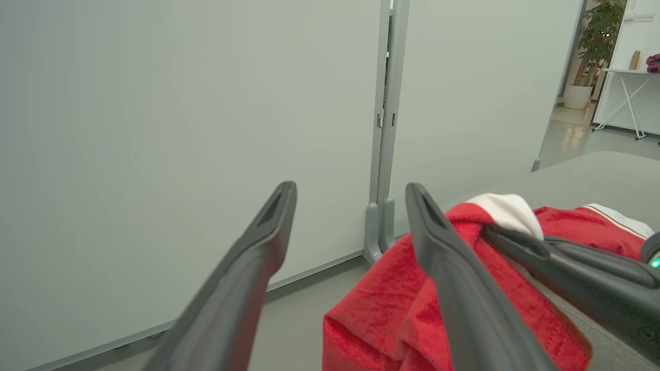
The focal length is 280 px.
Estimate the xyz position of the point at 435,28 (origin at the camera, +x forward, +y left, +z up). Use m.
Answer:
(0.723, -0.279, 0.418)

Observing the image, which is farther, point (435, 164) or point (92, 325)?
point (435, 164)

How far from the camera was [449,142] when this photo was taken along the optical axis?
90.6 cm

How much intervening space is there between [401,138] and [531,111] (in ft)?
2.267

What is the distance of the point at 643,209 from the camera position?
520 millimetres

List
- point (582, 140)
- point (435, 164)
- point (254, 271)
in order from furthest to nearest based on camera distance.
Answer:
1. point (582, 140)
2. point (435, 164)
3. point (254, 271)

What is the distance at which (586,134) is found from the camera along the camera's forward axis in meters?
2.895

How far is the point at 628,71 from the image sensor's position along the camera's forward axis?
2679 mm

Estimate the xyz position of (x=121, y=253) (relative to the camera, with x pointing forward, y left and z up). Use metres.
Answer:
(0.556, 0.418, -0.136)

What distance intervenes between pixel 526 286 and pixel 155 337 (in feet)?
2.674

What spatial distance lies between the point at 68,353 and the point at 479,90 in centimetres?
129.7

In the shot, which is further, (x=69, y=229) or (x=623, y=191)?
(x=623, y=191)

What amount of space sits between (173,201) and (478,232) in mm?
586

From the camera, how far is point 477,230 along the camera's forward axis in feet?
0.437

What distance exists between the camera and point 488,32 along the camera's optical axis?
2.676 feet

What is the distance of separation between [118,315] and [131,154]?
0.364 meters

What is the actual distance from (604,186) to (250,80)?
2.931 feet

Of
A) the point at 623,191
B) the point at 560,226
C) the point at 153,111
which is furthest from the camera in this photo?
the point at 623,191

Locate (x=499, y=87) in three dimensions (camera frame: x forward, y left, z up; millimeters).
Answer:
(933, -592, 344)

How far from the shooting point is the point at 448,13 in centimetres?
72.6

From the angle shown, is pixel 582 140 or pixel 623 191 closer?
pixel 623 191

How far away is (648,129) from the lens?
2.600 m

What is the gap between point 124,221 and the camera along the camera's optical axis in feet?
1.771
